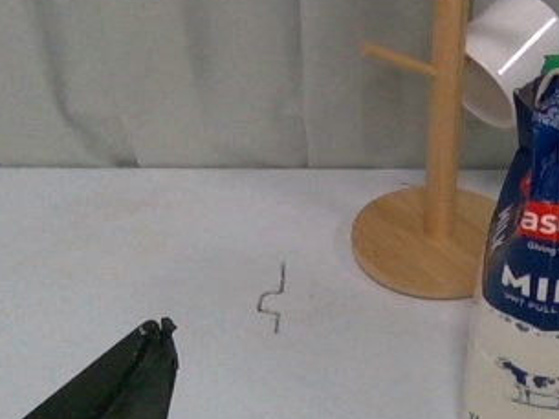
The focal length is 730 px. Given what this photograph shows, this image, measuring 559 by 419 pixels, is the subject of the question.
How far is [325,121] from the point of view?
0.587m

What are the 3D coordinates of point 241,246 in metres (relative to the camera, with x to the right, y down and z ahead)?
(-0.027, 0.026, 0.549)

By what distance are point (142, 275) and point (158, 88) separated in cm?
14.8

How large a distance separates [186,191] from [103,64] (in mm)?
117

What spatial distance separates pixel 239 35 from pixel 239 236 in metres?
0.149

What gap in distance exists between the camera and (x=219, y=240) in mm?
555

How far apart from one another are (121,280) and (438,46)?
26.8cm

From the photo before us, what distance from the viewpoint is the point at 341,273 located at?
0.514m

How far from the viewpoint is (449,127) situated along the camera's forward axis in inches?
18.17

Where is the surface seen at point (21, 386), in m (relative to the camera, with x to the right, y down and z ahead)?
(-0.148, 0.102, 0.456)

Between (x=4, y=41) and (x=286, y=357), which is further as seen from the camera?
(x=4, y=41)

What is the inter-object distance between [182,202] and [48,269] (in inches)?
4.40

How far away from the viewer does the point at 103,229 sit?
0.578 m

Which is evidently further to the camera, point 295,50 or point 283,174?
point 283,174

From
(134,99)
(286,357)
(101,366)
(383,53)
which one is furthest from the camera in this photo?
(134,99)

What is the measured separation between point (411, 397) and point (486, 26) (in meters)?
0.236

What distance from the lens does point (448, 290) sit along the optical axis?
0.474 metres

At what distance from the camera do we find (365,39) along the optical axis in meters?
0.529

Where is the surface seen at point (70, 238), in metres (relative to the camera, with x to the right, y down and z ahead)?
(-0.152, 0.021, 0.572)

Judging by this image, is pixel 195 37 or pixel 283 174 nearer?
pixel 195 37

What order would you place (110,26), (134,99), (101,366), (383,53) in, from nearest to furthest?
1. (101,366)
2. (383,53)
3. (110,26)
4. (134,99)

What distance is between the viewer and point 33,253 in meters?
0.561

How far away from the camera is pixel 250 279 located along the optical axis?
20.37 inches
